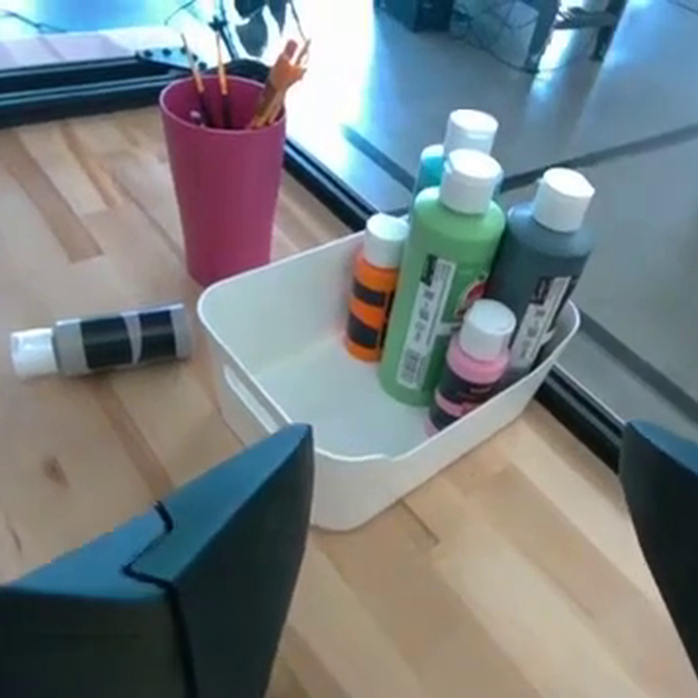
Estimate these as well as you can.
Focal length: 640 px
1. Sorting detections by x descending, would the magenta cup @ [223, 176] come after or before an object sitting exactly at the image centre?
After.
2. Suppose the lens faces north horizontally: is the magenta cup @ [223, 176] more to the west or east of the image centre?
West.
